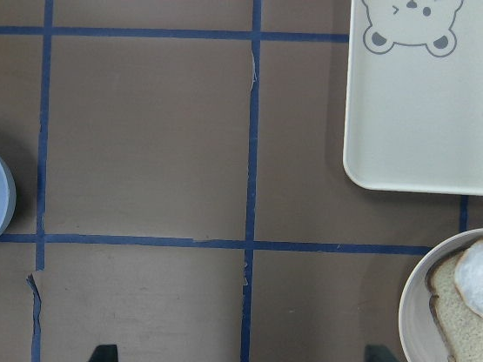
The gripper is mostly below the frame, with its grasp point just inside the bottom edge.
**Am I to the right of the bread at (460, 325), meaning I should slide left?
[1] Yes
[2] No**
[2]

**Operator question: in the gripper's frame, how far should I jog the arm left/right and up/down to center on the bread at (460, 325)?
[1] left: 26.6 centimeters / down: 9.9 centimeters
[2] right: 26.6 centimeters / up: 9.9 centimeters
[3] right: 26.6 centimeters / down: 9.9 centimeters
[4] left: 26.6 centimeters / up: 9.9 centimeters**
[3]

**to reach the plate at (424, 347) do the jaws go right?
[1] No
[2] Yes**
[2]

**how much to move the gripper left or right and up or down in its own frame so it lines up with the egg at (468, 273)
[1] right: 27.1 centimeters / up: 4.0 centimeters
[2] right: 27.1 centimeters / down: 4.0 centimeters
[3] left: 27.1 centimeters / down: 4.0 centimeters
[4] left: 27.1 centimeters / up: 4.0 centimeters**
[2]

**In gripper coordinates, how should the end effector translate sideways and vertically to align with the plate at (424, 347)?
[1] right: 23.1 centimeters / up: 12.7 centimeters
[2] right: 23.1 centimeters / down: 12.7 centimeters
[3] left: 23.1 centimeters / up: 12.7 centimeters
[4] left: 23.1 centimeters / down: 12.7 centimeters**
[2]

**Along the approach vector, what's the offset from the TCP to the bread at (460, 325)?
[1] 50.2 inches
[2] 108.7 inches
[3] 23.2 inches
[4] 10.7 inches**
[4]

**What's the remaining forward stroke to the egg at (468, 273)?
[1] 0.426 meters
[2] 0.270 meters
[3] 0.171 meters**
[2]

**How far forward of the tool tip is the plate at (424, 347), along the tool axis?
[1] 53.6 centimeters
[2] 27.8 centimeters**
[2]

